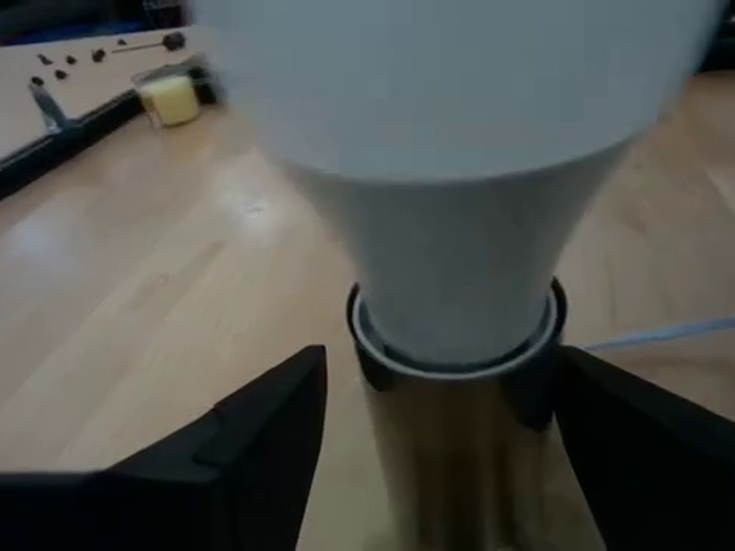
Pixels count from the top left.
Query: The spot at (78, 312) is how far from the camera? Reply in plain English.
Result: From the viewpoint of this photo, the spot at (78, 312) is 0.244 m away.
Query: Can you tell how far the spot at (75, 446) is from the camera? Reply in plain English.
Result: The depth of the spot at (75, 446) is 0.178 m.
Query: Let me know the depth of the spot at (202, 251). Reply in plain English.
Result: The z-distance from the camera to the spot at (202, 251) is 0.274 m.
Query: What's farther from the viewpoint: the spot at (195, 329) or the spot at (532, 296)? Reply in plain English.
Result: Between the spot at (532, 296) and the spot at (195, 329), the one that lies farther from the camera is the spot at (195, 329).
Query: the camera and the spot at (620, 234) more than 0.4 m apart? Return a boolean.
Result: false
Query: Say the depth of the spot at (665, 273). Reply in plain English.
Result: From where the picture was taken, the spot at (665, 273) is about 0.206 m away.
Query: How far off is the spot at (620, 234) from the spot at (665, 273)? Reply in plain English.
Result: The distance of the spot at (665, 273) from the spot at (620, 234) is about 0.032 m.
